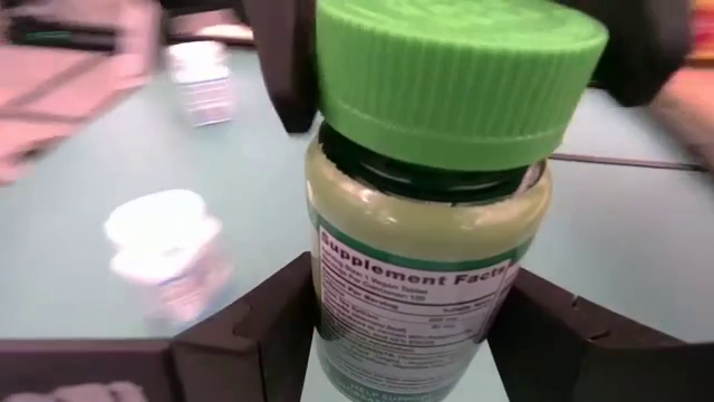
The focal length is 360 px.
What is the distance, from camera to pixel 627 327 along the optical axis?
0.061 metres

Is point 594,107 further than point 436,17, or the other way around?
point 594,107

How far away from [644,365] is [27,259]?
0.378 m

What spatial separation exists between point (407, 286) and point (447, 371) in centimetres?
3.3

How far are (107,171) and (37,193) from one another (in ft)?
0.192

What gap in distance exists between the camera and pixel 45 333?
0.239 meters

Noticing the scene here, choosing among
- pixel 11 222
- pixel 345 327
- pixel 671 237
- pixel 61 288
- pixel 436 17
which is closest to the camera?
pixel 436 17

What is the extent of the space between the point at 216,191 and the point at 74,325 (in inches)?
6.02

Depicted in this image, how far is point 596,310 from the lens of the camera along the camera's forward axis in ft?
0.221

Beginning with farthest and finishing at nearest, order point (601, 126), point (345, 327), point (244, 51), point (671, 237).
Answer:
point (244, 51) → point (601, 126) → point (671, 237) → point (345, 327)

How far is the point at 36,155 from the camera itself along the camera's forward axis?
14.63 inches

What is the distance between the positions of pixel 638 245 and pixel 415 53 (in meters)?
0.385

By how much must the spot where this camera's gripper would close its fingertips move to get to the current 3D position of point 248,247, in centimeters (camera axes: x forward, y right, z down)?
(19.4, -10.3, 1.9)

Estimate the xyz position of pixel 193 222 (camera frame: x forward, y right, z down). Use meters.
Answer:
(0.210, -0.096, 0.012)

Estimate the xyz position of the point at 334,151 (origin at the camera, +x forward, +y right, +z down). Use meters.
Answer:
(0.061, -0.004, -0.009)

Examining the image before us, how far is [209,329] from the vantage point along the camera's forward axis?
61mm

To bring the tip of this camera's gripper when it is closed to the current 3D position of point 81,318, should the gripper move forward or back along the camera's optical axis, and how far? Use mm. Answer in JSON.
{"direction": "forward", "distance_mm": 139}

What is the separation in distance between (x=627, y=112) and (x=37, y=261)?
713 millimetres

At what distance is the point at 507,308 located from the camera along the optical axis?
82 mm

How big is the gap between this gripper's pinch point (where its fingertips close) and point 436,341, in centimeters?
3.8

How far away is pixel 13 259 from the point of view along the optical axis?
0.279 m

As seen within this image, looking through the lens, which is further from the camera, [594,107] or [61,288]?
[594,107]

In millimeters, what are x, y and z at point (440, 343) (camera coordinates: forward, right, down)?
(74, 17, 29)

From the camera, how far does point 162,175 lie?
362mm

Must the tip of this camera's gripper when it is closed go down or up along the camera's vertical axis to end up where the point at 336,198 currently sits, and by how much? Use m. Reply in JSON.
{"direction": "up", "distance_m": 0.019}

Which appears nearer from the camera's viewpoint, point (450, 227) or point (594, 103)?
point (450, 227)

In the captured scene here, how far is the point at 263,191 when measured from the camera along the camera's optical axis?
354 mm
